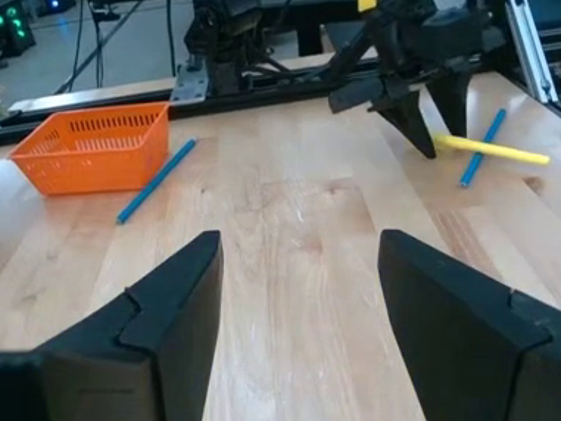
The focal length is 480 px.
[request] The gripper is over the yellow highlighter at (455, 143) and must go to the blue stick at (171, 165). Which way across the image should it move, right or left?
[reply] left
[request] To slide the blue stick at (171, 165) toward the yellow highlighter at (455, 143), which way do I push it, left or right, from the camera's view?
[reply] right
